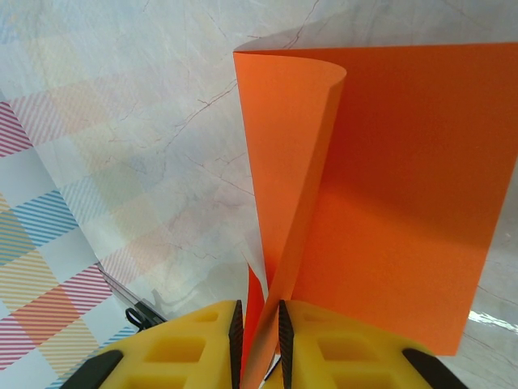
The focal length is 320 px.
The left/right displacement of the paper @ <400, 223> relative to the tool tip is 45 mm to the right.
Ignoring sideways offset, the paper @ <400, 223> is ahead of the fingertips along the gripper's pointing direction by 20 mm.
